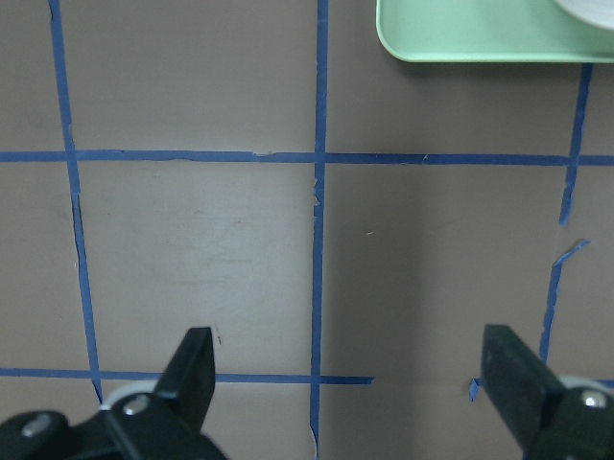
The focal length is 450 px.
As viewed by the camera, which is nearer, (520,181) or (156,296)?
(520,181)

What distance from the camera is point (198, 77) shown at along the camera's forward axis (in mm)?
410

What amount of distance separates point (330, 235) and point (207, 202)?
0.407 ft

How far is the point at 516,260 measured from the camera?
17.57 inches

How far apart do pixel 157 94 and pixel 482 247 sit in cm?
34.3

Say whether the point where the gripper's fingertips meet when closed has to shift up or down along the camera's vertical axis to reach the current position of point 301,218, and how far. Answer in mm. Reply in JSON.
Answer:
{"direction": "up", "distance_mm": 49}

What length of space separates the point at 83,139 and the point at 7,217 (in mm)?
115

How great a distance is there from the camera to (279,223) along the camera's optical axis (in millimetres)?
441

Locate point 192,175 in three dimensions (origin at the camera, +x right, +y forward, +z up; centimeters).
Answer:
(-11.8, 43.1, 5.1)

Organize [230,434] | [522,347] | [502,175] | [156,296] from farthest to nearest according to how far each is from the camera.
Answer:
1. [230,434]
2. [156,296]
3. [502,175]
4. [522,347]

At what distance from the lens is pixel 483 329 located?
1.523 ft

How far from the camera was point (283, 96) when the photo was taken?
1.353ft

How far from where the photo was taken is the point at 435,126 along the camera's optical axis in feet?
1.367

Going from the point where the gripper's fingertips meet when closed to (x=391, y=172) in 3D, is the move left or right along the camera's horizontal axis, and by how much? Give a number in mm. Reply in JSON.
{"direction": "right", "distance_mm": 62}

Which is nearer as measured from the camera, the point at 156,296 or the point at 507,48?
the point at 507,48

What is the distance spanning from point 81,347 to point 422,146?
1.342 feet

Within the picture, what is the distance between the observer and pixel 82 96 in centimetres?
41.6

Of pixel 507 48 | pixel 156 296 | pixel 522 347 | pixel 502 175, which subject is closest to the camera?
pixel 522 347

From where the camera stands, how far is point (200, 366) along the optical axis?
0.420ft

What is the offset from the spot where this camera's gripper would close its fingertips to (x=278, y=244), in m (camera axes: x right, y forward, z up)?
(-0.047, 0.287, 0.022)

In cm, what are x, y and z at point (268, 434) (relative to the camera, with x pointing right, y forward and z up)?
(-5.2, 49.8, -23.0)

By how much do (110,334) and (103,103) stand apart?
23.7cm

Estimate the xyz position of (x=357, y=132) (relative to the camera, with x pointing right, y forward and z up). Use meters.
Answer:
(0.040, 0.419, 0.090)

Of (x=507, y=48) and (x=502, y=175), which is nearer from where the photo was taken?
(x=507, y=48)

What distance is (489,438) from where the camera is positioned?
0.495 metres

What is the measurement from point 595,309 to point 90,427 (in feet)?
1.614

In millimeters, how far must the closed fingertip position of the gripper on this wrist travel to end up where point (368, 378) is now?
346
